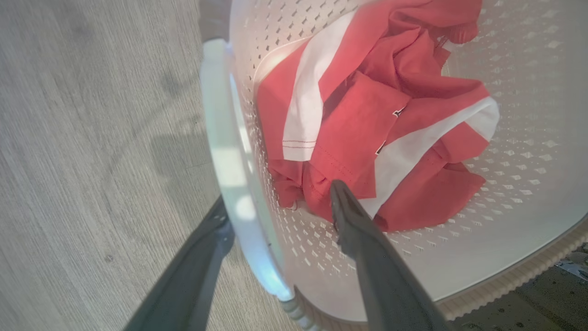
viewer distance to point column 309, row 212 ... 22 cm.
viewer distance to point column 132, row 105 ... 24 cm.
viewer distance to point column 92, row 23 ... 22 cm.
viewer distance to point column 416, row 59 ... 19 cm.
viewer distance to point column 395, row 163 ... 19 cm.
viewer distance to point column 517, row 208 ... 18 cm.
